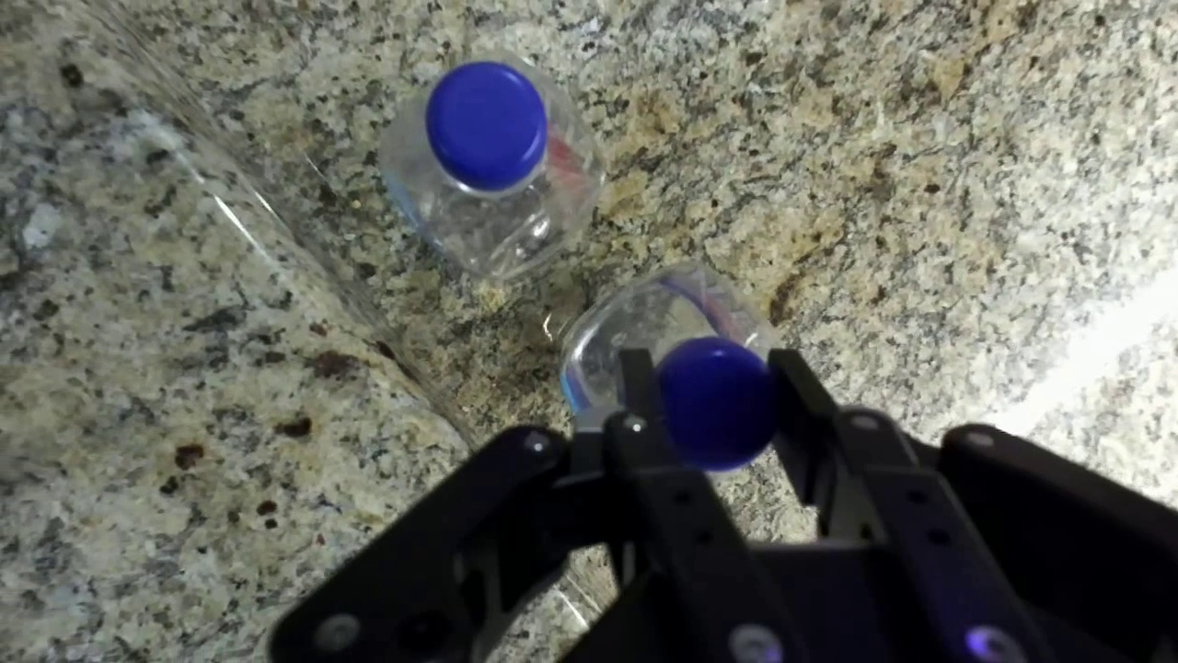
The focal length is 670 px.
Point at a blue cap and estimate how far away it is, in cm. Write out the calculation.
Position in the image: (717, 410)
Edges: (708, 337), (730, 469)
Apparent size = √((730 - 708)² + (469 - 337)²) = 134 px
Physical size ≈ 3.2 cm
Depth = focal length · physical size / apparent size = 670 · 3.2 / 134 = 16.0 cm
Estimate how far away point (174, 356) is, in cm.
22.1
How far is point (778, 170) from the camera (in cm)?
35.8
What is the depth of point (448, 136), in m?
0.163
